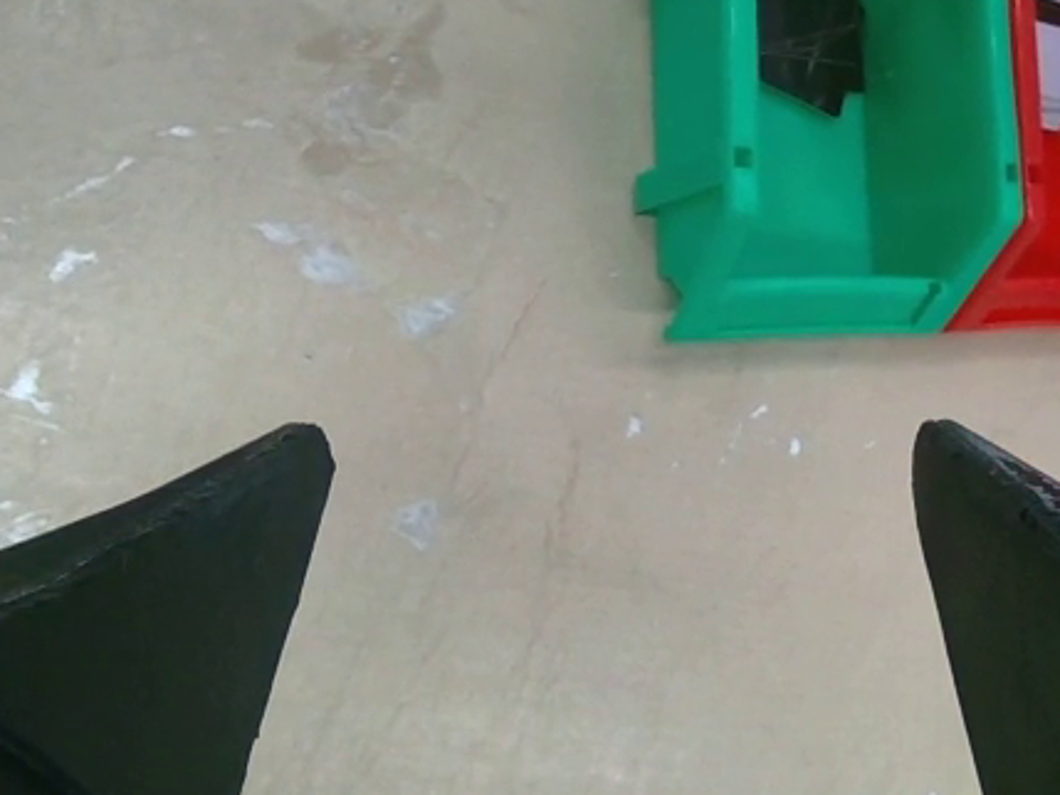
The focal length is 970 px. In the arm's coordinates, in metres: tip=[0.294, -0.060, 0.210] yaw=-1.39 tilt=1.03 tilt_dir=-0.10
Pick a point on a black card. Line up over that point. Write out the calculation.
Black card: pixel (809, 28)
Spot straight below the gripper: (392, 426)
Offset right in the image ≈ 0.157 m
Offset up in the image ≈ 0.160 m
Image right, in the arm's axes = (cos(yaw), sin(yaw)) = (cos(-1.39), sin(-1.39)) = (0.180, -0.984)
Image up, in the arm's axes = (-sin(yaw), cos(yaw)) = (0.984, 0.180)
Move = offset right × image right + offset up × image up = 0.157 × (0.180, -0.984) + 0.160 × (0.984, 0.180) = (0.186, -0.126) m
Goal = tip + move = (0.294, -0.060) + (0.186, -0.126) = (0.480, -0.186) m
Length of the move = √(0.186² + (-0.126)²) = 0.225 m
Lined up before moving (within 0.02 m)? 0.225 ≥ 0.02, so no
